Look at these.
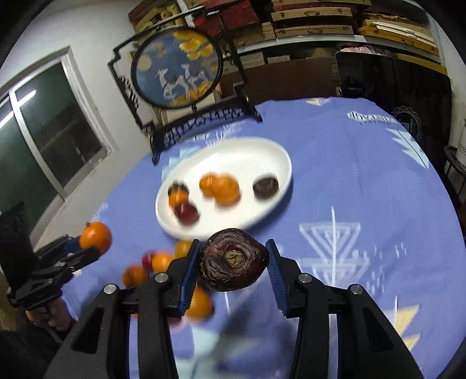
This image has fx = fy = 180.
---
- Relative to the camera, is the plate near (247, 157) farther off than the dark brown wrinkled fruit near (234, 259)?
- yes
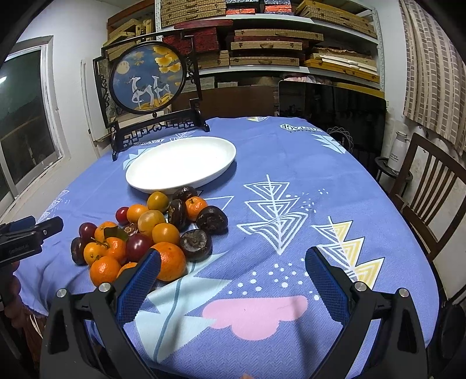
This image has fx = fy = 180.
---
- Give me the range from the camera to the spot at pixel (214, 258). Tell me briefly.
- It's 20.7 centimeters away.
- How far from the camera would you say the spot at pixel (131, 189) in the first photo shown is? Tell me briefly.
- Close to 48.7 centimeters.
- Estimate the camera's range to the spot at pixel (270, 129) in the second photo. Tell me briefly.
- I'd say 60.5 centimeters.
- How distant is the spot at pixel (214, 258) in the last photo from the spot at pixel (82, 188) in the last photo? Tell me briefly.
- Somewhere around 47.5 centimeters.
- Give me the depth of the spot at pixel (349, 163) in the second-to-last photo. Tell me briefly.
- The camera is 27.9 centimeters from the spot at pixel (349, 163) in the second-to-last photo.
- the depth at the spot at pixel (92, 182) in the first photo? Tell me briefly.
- Somewhere near 106.9 centimeters.
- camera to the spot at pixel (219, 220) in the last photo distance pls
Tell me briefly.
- 22.6 centimeters from the camera.
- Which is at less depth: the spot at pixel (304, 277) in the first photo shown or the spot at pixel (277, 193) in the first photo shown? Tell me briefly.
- The spot at pixel (304, 277) in the first photo shown, by the look of it.
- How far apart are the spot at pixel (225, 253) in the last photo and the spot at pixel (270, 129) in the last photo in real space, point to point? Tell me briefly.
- Estimated: 52.0 centimeters.
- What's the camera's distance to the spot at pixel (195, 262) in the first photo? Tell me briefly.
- Maybe 9.7 centimeters.
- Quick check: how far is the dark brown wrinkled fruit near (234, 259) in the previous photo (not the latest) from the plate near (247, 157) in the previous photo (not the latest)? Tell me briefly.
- About 29.7 centimeters, straight-line.
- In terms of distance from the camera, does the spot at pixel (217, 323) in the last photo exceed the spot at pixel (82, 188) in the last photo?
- no
